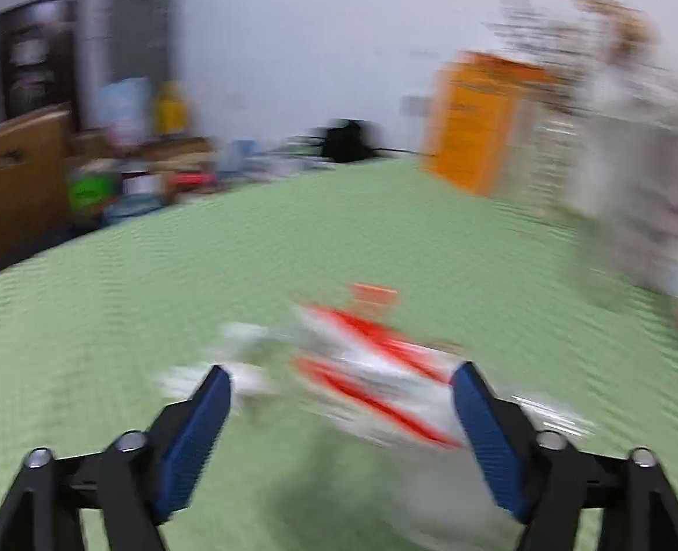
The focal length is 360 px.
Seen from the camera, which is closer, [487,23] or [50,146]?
[487,23]

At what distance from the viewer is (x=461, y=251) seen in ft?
1.349

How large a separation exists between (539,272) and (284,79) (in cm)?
117.4

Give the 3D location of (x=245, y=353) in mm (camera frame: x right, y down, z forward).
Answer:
(-73, 61, 268)

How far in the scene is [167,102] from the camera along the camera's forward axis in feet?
6.959

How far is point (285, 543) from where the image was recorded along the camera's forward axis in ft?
0.506

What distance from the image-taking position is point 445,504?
17.6 cm

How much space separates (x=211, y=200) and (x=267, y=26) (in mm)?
1104

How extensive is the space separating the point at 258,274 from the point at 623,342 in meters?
0.397

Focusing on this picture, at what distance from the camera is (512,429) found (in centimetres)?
7.5

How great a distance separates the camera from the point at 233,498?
0.570ft

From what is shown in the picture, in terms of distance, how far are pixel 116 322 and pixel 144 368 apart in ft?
0.229

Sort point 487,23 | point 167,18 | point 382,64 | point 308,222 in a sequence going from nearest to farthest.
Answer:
point 308,222 → point 487,23 → point 382,64 → point 167,18

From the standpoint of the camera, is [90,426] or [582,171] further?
[582,171]

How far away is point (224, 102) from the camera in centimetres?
168.1

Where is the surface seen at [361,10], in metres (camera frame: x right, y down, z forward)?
(0.062, -0.735, 0.789)

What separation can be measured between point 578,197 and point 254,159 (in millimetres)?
770

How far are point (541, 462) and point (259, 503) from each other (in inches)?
6.66

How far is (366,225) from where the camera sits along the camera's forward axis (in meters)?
0.449

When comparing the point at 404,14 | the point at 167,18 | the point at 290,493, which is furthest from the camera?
the point at 167,18

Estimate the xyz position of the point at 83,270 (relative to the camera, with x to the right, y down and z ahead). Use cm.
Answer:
(-29.7, -0.6, 33.8)

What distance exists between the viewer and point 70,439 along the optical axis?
180mm

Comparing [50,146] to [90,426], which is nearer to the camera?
[90,426]
